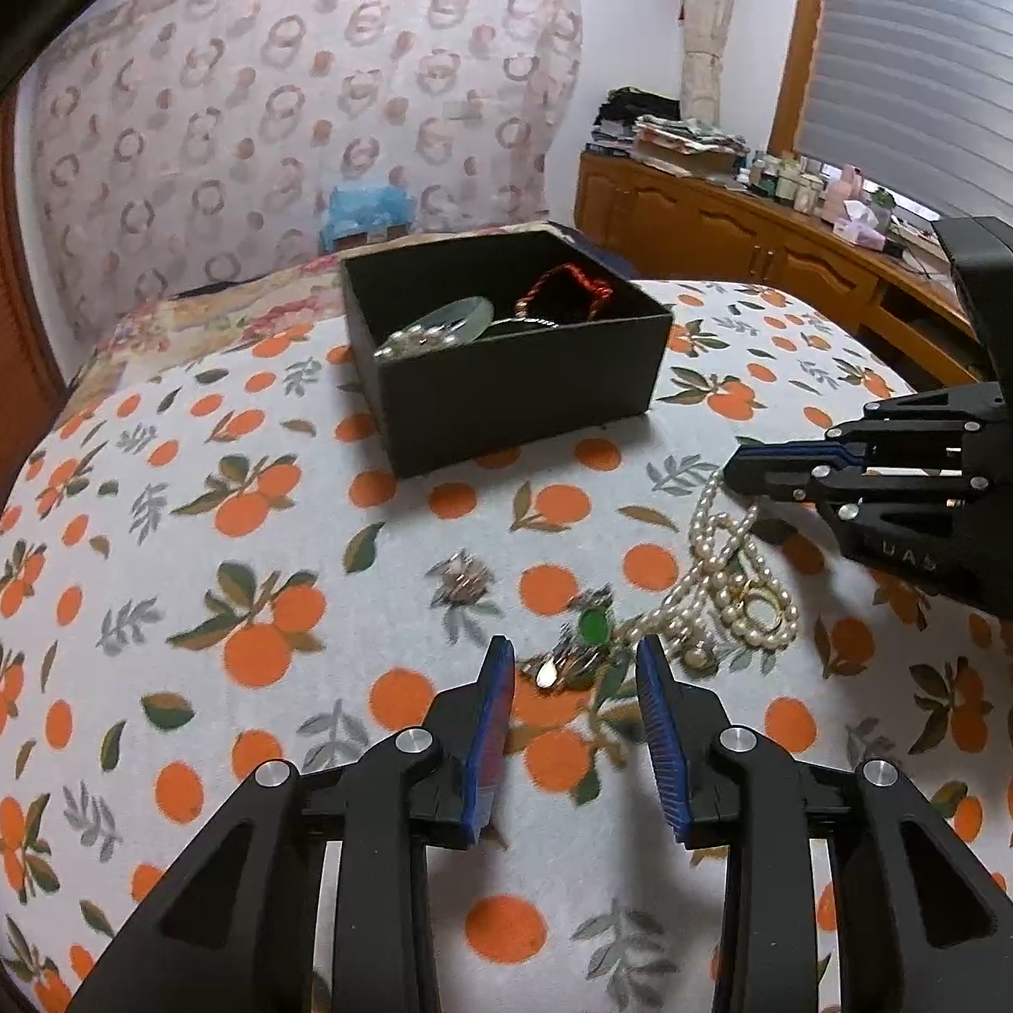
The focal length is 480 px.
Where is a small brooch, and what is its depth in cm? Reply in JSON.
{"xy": [465, 577], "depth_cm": 16.4}
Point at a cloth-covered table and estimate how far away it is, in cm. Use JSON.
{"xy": [188, 546], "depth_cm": 15.1}
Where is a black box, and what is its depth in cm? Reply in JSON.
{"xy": [500, 390], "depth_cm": 17.9}
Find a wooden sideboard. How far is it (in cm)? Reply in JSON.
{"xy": [773, 234], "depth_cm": 118.2}
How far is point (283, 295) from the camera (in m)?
0.919
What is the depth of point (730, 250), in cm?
134.2
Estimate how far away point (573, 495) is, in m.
0.195
